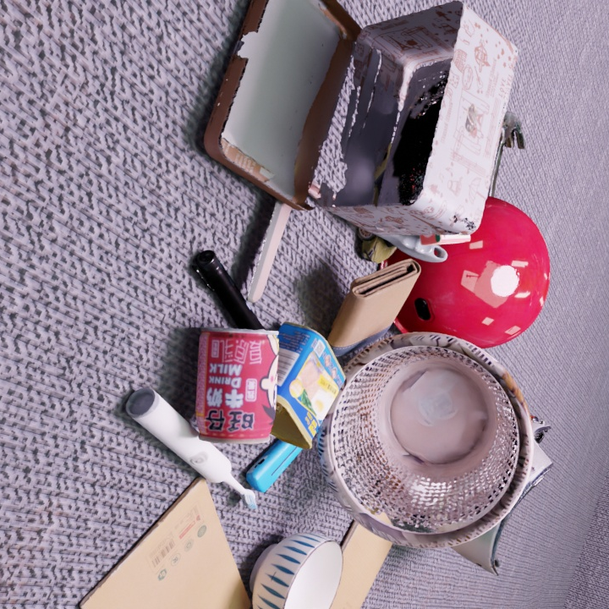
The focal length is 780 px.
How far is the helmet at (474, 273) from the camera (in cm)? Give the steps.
Edge pixels: (406, 331), (529, 216)
Actual size across the line of sight ≈ 20.7 cm
Size in pixels = √((529 − 406)² + (331 − 216)²) = 168 px
Depth = focal length × actual size ÷ size in pixels = 780 × 20.7 ÷ 168 = 96.1 cm
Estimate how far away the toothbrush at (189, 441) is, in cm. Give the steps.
Edge pixels: (128, 396), (256, 502)
Actual size across the line of sight ≈ 14.7 cm
Size in pixels = √((256 − 128)² + (502 − 396)²) = 166 px
Depth = focal length × actual size ÷ size in pixels = 780 × 14.7 ÷ 166 = 69.1 cm
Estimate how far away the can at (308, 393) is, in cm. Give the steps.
Edge pixels: (312, 329), (304, 448)
Actual size across the line of sight ≈ 11.7 cm
Size in pixels = √((312 − 304)² + (448 − 329)²) = 119 px
Depth = focal length × actual size ÷ size in pixels = 780 × 11.7 ÷ 119 = 76.7 cm
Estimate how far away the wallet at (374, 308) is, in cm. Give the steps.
Edge pixels: (396, 262), (342, 355)
Actual size across the line of sight ≈ 11.1 cm
Size in pixels = √((396 − 342)² + (355 − 262)²) = 108 px
Depth = focal length × actual size ÷ size in pixels = 780 × 11.1 ÷ 108 = 80.2 cm
